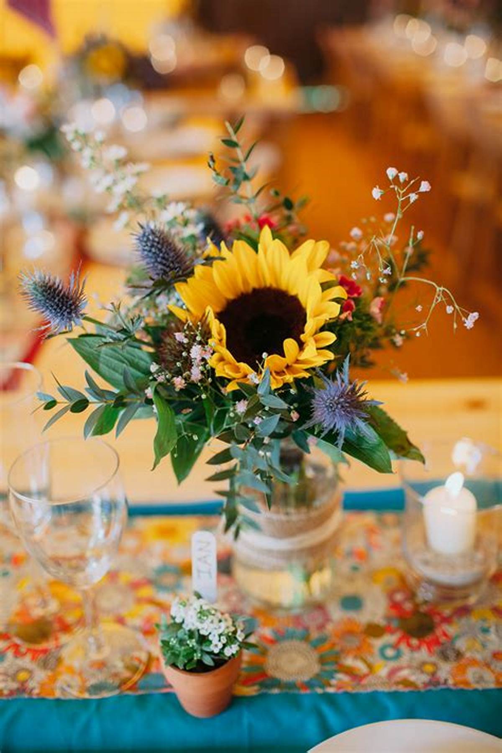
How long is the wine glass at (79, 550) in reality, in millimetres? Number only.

186

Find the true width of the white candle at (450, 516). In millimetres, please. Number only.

38

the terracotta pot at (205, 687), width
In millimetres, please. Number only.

40

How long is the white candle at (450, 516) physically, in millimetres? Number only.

60

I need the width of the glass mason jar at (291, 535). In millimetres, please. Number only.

72

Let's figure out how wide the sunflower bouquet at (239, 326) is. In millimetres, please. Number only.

296

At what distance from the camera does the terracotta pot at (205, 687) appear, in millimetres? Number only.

774

